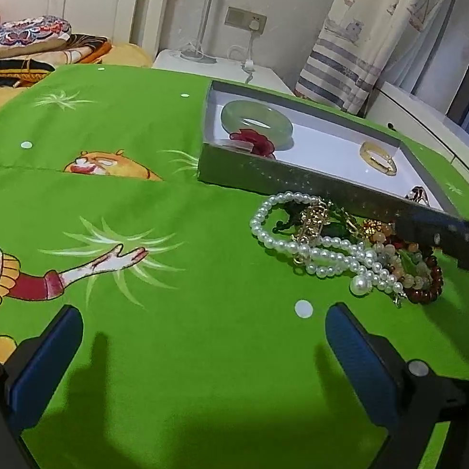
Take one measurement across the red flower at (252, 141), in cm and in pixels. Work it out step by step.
Real span ~ 3.6 cm
Edges: (236, 132), (272, 153)
Span in the image = sqrt((272 - 236)**2 + (153 - 132)**2) = 42 px
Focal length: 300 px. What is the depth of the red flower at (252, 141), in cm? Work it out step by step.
Distance from the camera = focal length * real span / span in the image = 300 * 3.6 / 42 = 25.7 cm
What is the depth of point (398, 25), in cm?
57.0
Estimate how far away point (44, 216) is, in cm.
17.0
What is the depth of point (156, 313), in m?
0.144
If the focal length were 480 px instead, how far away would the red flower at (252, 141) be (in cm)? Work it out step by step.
Distance from the camera = focal length * real span / span in the image = 480 * 3.6 / 42 = 41.1 cm
